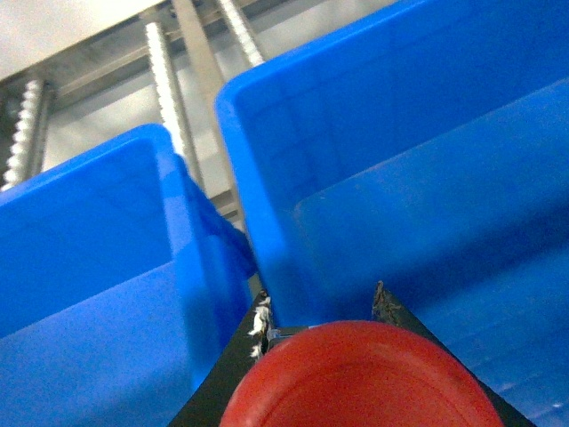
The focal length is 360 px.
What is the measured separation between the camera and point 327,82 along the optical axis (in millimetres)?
281

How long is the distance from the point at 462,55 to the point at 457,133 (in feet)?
0.300

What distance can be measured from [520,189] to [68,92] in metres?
0.876

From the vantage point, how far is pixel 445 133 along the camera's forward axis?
1.244 ft

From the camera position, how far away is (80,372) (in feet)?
1.187

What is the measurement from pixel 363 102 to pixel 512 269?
18.9cm

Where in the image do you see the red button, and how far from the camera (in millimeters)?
(356,378), 61 millimeters

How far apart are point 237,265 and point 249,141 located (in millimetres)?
87

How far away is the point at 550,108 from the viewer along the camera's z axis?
1.196 feet

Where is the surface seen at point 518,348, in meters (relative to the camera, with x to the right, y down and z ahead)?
(0.170, 0.095, 0.272)

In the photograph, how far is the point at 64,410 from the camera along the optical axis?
0.348m

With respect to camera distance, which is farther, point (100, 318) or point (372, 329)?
point (100, 318)

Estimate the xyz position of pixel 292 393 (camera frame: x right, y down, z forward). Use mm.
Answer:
(0, 28, 59)

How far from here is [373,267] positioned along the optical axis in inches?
13.12

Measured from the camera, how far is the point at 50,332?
0.391 m

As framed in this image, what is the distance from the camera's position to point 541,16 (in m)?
0.301

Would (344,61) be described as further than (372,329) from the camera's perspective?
Yes
